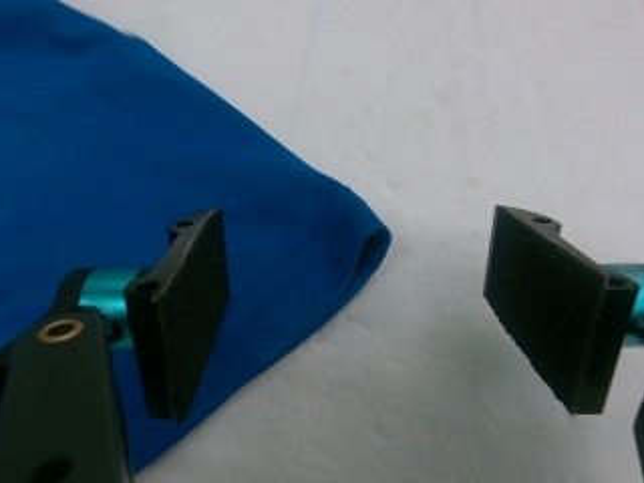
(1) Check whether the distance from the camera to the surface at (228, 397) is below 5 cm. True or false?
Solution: false
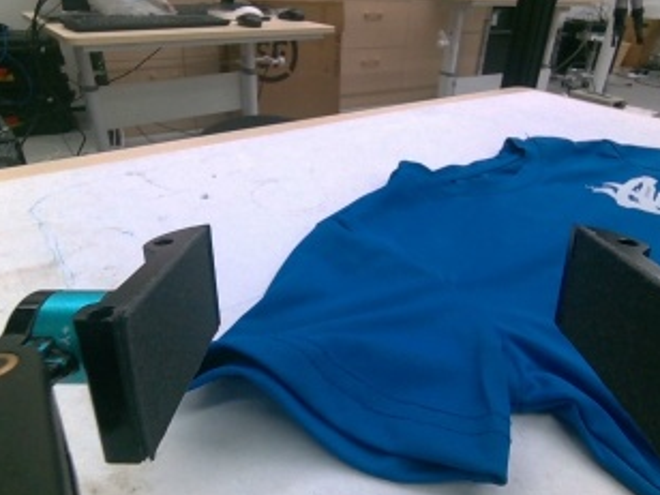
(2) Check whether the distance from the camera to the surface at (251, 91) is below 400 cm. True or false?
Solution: true
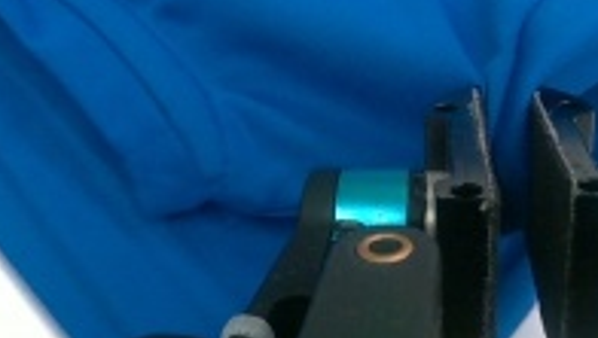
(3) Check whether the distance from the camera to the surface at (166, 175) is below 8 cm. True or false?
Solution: false
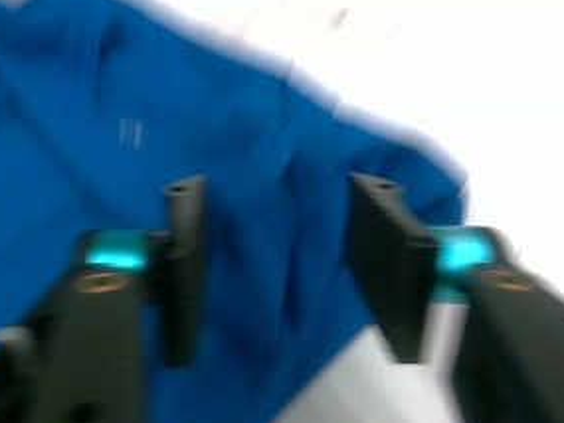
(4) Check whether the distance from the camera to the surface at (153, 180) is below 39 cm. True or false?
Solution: true
